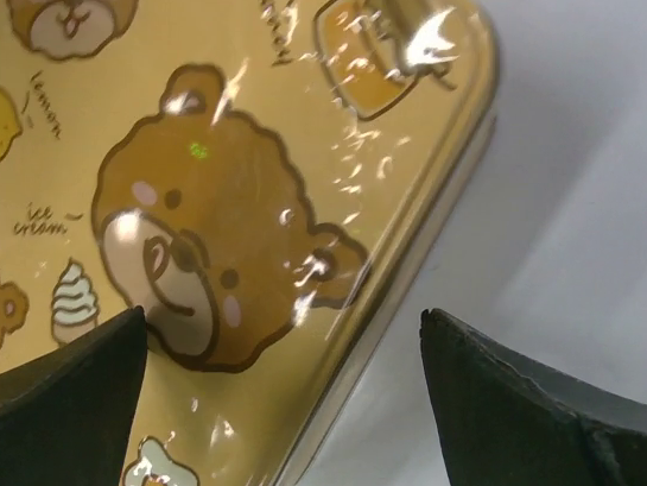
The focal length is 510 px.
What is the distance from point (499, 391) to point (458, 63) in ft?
0.236

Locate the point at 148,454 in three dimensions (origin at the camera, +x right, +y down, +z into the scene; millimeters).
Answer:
(-52, 63, 148)

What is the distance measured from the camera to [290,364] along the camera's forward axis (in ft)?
0.437

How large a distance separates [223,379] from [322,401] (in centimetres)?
2.8

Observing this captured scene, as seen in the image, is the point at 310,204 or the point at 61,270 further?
the point at 61,270

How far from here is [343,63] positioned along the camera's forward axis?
12.8cm

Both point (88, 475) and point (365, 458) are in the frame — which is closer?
point (88, 475)

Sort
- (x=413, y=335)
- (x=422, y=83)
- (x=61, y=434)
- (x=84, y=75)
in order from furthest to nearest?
(x=413, y=335), (x=84, y=75), (x=422, y=83), (x=61, y=434)

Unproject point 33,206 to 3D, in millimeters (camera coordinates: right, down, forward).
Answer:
(-95, -12, 162)

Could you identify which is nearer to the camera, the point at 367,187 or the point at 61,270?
the point at 367,187

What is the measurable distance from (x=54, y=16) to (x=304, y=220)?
10.8 cm

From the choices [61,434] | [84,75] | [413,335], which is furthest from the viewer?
[413,335]

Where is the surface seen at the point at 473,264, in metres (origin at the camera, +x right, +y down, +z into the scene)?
(0.050, 0.007, 0.177)

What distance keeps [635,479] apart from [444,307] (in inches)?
4.93

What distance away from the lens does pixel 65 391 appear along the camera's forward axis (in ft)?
0.284

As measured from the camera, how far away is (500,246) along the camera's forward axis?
0.174m

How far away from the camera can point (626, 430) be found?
0.206 feet

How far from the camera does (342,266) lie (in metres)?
0.129

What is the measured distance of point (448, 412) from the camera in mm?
116

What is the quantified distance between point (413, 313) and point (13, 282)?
13.8 cm

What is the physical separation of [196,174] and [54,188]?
0.176 ft

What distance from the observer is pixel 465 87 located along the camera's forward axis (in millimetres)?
118

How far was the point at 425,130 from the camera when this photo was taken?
0.398ft
